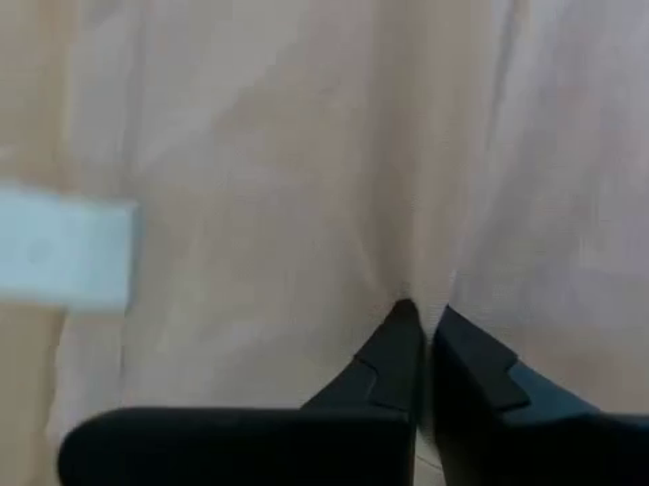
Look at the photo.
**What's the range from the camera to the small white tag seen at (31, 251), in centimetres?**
About 11.3 centimetres.

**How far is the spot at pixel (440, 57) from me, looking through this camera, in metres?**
About 0.097 metres.

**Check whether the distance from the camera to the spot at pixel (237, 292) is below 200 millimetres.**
Yes.

